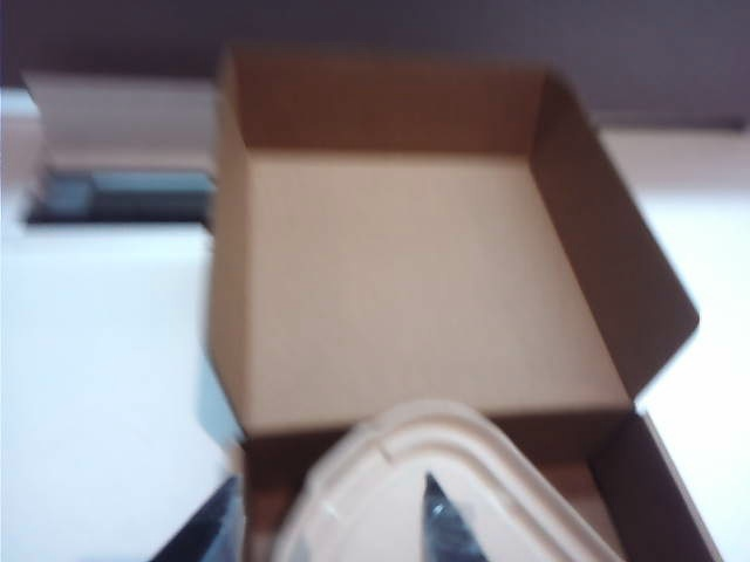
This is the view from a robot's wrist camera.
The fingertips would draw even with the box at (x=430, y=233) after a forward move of 240 millimeters.
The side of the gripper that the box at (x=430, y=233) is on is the right.
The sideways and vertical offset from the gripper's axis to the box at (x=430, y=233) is 35 millimeters right and 54 millimeters down.
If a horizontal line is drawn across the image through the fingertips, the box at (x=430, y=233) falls above it.
